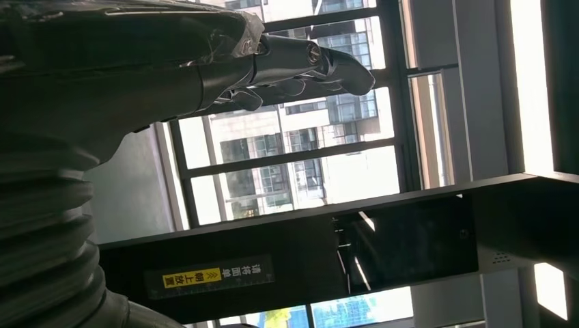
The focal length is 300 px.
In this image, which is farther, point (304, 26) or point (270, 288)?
point (304, 26)

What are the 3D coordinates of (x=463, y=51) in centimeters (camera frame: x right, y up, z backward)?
(124.7, 83.1, -211.2)

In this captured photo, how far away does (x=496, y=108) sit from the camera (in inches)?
82.84

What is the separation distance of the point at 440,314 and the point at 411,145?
1.37 metres

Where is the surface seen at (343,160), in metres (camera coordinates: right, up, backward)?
(0.443, 0.050, -2.565)

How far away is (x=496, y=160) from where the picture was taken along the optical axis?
6.910ft

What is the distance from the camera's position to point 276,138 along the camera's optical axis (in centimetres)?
258.4

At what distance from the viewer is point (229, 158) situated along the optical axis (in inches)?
103.02

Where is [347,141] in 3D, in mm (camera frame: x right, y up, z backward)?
(483, 216, -2552)

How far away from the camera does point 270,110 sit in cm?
256.6

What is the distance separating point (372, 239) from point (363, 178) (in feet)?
7.14

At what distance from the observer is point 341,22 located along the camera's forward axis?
97.05 inches

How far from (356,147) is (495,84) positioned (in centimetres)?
110.4

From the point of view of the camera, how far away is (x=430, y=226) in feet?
1.45

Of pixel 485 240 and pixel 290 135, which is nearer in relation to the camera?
pixel 485 240

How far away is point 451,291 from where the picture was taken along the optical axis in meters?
2.29

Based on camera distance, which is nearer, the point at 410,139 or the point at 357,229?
the point at 357,229

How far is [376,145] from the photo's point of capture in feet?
8.30

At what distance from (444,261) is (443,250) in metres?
0.02

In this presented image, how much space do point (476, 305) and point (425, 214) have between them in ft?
8.07

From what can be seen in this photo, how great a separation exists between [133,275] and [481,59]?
250.1 cm
